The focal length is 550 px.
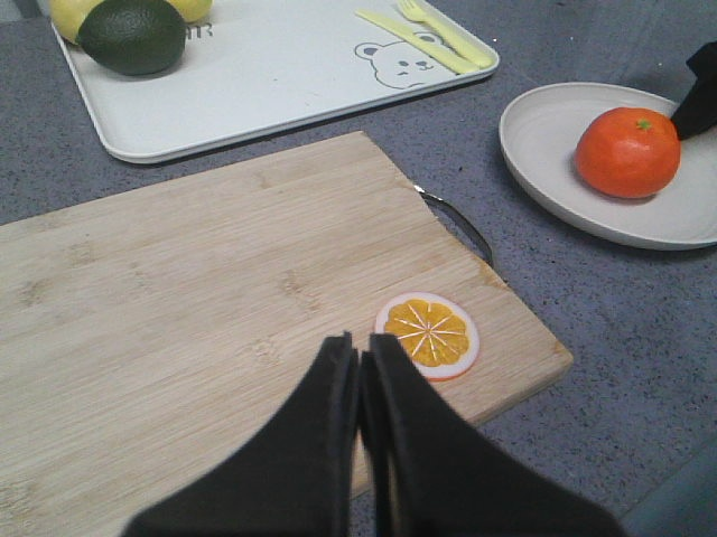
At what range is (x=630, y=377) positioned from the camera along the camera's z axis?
0.321 meters

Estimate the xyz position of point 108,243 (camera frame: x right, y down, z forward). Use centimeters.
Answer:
(-15.5, 0.0, 34.1)

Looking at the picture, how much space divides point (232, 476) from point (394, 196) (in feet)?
1.092

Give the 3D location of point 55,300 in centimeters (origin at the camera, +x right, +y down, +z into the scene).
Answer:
(-16.9, 3.2, 30.8)

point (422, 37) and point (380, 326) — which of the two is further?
point (422, 37)

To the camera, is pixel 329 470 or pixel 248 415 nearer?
pixel 329 470

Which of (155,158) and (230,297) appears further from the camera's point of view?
(155,158)

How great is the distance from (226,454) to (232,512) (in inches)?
8.38

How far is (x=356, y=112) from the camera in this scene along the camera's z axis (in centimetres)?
48.5

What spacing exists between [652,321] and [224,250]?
0.274 meters

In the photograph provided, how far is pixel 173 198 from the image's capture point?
0.373 meters

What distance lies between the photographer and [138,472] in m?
0.249

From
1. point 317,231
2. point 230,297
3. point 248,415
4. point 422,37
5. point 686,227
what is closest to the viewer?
point 248,415

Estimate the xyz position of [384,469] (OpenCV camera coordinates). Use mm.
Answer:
(4, 37, 91)

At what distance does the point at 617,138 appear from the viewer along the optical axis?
1.316 ft

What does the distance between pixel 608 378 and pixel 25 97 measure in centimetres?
49.1

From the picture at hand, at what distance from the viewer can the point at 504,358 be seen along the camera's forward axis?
304 millimetres

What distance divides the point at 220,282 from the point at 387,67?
31.1cm

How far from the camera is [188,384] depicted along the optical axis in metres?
0.280

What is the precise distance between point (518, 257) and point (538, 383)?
0.106 metres

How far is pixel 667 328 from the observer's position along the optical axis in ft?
1.139

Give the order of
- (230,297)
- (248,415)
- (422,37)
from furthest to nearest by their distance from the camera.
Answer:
(422,37)
(230,297)
(248,415)

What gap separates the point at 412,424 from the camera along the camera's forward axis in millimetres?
82
